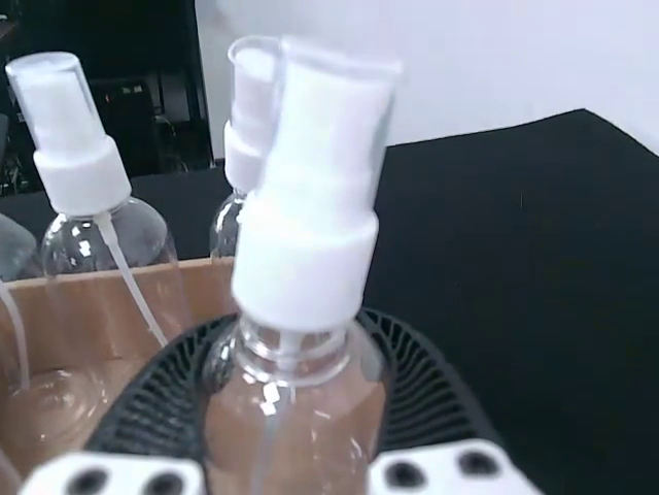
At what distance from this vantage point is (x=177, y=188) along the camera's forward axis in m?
0.32

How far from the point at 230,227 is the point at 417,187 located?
0.21m

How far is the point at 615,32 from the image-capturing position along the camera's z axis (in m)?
0.43

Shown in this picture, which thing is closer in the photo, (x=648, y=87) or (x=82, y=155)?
(x=82, y=155)

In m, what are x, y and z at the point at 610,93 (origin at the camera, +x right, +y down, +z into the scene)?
(0.273, -0.141, 0.446)

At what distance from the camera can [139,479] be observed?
2.85 inches

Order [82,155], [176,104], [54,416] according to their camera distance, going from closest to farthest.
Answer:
[82,155] → [54,416] → [176,104]

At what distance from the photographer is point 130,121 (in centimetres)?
134.5

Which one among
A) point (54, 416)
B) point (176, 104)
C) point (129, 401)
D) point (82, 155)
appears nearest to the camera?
point (129, 401)

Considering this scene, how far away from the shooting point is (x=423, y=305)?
0.25 meters

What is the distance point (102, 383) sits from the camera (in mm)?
206

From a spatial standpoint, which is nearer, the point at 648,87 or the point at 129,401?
the point at 129,401

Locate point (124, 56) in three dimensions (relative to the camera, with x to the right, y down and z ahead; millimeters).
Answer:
(-559, -521, 1319)

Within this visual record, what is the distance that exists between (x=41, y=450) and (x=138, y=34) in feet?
4.50

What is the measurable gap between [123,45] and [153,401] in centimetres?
144.1

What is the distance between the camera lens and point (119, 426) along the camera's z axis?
0.280ft

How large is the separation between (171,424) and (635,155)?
43.2cm

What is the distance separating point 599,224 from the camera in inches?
12.51

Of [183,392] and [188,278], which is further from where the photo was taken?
[188,278]

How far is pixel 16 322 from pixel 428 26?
65.8 cm

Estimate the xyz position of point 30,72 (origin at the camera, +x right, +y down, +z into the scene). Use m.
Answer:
(-0.076, -0.044, 0.122)

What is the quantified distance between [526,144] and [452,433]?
366mm

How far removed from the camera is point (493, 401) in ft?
0.69
